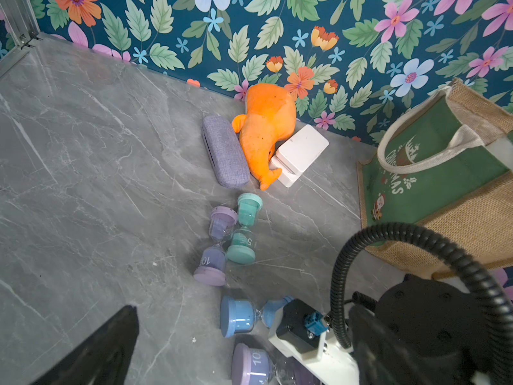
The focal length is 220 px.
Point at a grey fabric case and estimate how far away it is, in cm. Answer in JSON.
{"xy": [228, 159], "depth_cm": 38.2}
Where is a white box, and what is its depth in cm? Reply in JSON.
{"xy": [305, 146], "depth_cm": 44.8}
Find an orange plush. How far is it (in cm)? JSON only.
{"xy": [266, 126], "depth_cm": 41.9}
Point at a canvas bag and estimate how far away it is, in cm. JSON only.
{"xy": [463, 173], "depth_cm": 30.4}
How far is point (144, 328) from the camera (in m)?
0.257
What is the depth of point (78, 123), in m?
0.361
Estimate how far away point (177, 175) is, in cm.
37.4
